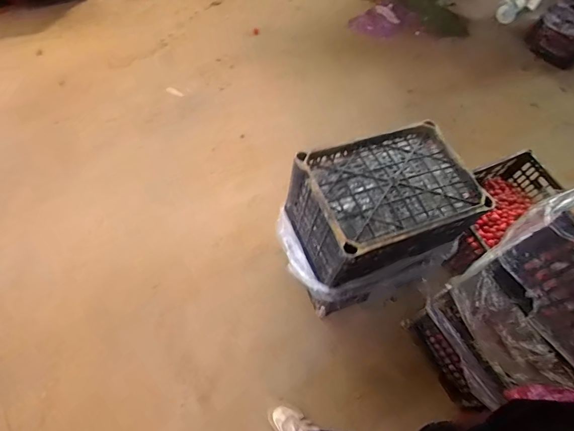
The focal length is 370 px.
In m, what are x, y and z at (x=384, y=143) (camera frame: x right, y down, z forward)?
(0.283, -0.211, 1.079)

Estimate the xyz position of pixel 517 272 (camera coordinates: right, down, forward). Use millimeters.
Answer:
(495, 122, 793)

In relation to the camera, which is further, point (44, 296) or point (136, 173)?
point (136, 173)

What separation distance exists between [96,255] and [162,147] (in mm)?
558

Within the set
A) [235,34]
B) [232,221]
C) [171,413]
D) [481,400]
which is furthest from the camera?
[235,34]

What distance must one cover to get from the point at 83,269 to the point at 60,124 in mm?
705

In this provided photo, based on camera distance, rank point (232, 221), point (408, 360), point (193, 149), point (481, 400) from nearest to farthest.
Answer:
point (481, 400), point (408, 360), point (232, 221), point (193, 149)

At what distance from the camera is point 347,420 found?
1.202m

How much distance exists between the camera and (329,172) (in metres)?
1.013

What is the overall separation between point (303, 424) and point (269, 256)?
21.66 inches

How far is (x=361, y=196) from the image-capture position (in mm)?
974

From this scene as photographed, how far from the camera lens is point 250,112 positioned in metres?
1.698

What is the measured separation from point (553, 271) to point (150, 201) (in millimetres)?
1353

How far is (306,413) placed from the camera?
46.90 inches

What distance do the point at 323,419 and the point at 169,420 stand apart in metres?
0.485

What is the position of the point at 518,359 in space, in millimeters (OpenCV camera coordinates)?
(536, 332, 856)

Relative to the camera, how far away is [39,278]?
1.306 meters

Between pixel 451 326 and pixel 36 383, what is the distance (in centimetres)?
127.6

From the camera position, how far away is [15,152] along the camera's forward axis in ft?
4.890

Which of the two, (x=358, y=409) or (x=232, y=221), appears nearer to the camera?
(x=358, y=409)

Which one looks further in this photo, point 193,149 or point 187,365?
point 193,149

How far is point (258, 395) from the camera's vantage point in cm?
117.6

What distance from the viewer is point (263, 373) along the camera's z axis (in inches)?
47.74
